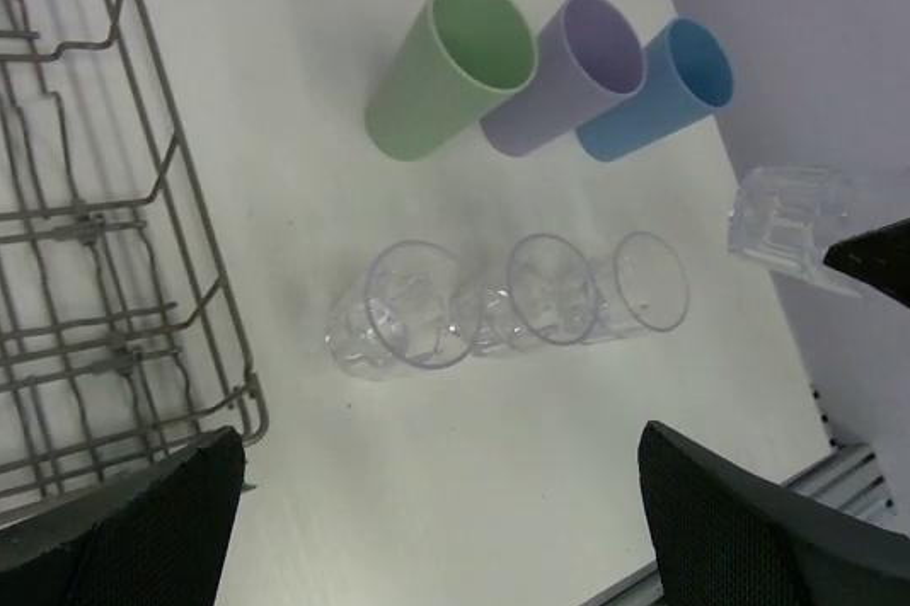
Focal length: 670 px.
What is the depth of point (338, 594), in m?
0.43
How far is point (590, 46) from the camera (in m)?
0.55
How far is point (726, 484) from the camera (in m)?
0.11
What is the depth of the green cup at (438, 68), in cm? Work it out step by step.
Physical size ~ 7.7 cm
Edges: (401, 47), (500, 105)
Size in pixels = sqrt((500 - 401)**2 + (105 - 47)**2) = 115 px
Distance from the camera = focal length * physical size / size in pixels = 670 * 7.7 / 115 = 44.9 cm
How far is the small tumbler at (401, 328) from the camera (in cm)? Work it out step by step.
Physical size ~ 10.5 cm
Edges: (359, 376), (459, 265)
Size in pixels = sqrt((459 - 359)**2 + (376 - 265)**2) = 149 px
Distance from the camera = focal length * physical size / size in pixels = 670 * 10.5 / 149 = 47.2 cm
